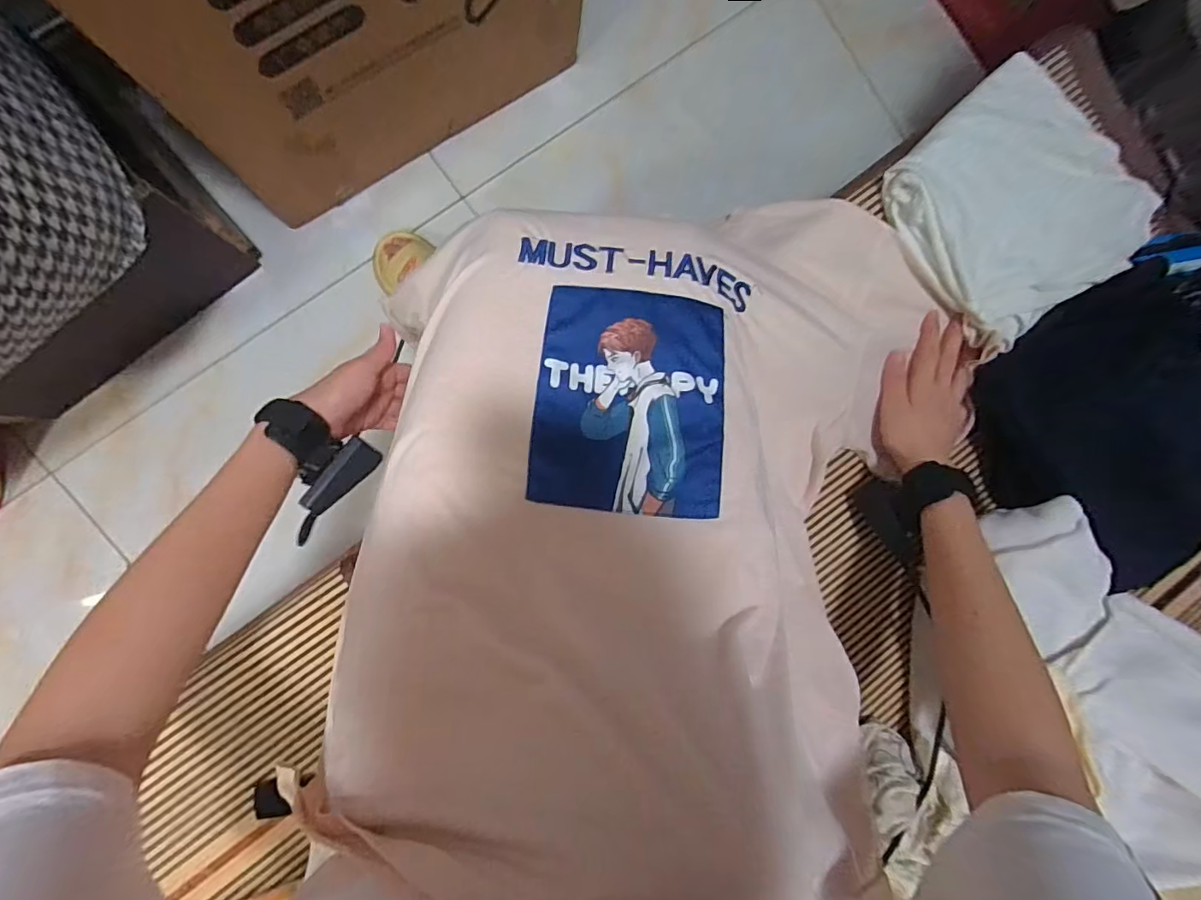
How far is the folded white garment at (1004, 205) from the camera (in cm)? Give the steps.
Endpoints: (927, 293), (1109, 139)
Actual span ≈ 23.1 cm
Span in pixels = √((1109 - 927)² + (293 - 139)²) = 238 px
Focal length ≈ 500 px
Distance from the camera = focal length × actual span / span in pixels = 500 × 23.1 / 238 = 48.5 cm
